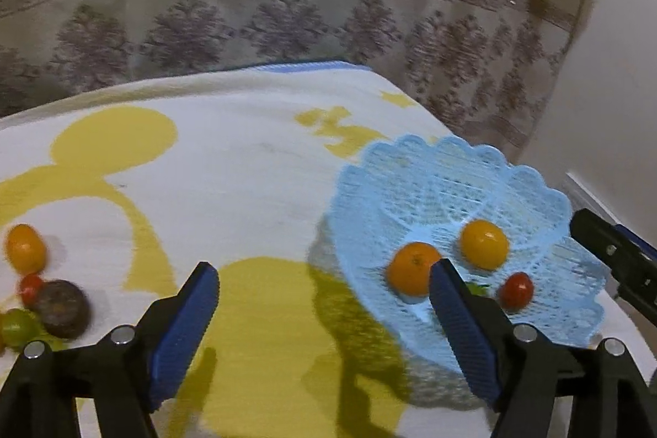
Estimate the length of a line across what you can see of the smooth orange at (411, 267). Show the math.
True span ≈ 3.6 cm
Endpoints: (402, 293), (421, 242)
Span in the image = √((421 − 402)² + (293 − 242)²) = 54 px
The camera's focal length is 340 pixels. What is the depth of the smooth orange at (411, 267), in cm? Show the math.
Depth = focal length × true span ÷ span in the image = 340 × 3.6 ÷ 54 = 22.7 cm
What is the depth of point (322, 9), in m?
0.503
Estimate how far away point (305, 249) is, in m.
0.249
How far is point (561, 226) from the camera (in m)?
0.236
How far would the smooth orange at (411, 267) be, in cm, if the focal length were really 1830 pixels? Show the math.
Depth = focal length × true span ÷ span in the image = 1830 × 3.6 ÷ 54 = 122.0 cm
